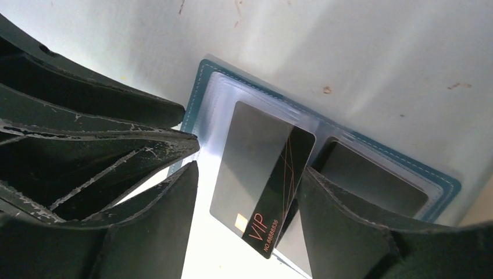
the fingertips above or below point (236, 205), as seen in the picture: above
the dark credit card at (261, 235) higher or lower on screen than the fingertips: lower
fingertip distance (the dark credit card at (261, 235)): 1.8 in
